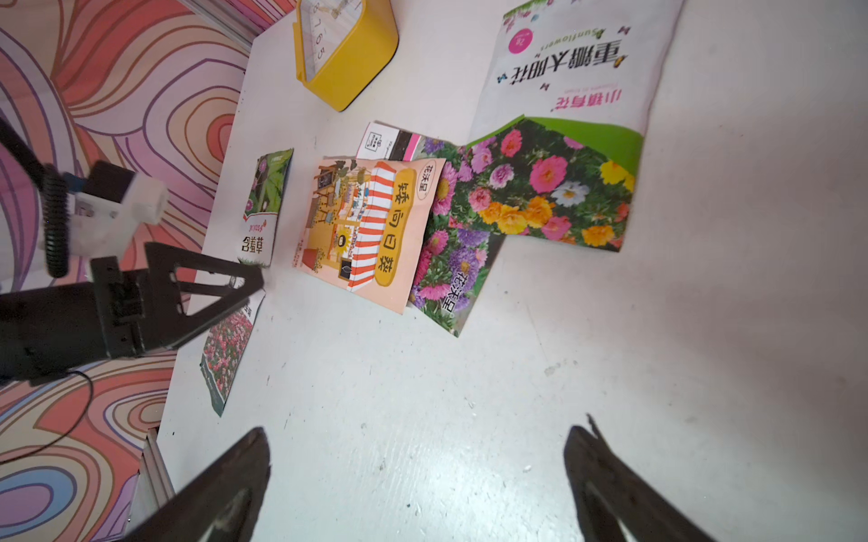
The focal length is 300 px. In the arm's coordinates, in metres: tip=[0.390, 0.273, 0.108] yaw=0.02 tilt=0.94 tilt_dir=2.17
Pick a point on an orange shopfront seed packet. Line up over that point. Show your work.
Orange shopfront seed packet: at (372, 198)
Where the gripper would land: (526, 409)
Error right in the picture ≈ -0.123 m
Error up in the picture ≈ 0.158 m
Picture right, in the arm's axes = (cos(yaw), sin(yaw)) = (cos(0.02), sin(0.02)) = (1.000, 0.020)
Picture up, in the arm's axes = (-sin(yaw), cos(yaw)) = (-0.020, 1.000)
Move = error right × picture right + error up × picture up = -0.123 × (1.000, 0.020) + 0.158 × (-0.020, 1.000) = (-0.126, 0.156) m
Goal = tip + move = (0.390, 0.273) + (-0.126, 0.156) = (0.264, 0.429) m
Length of the move = √((-0.126)² + 0.156²) = 0.201 m
Lined up before the move (within 0.02 m)? 0.201 ≥ 0.02, so no
